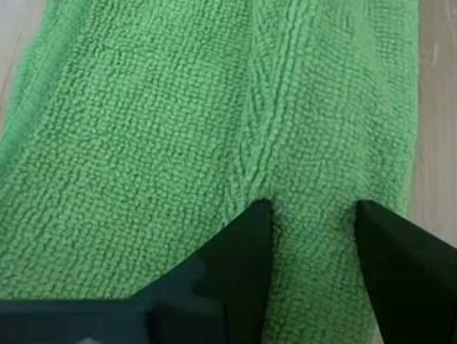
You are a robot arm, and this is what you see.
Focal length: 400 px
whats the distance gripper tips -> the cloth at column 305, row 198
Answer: It measures 0.6 cm.
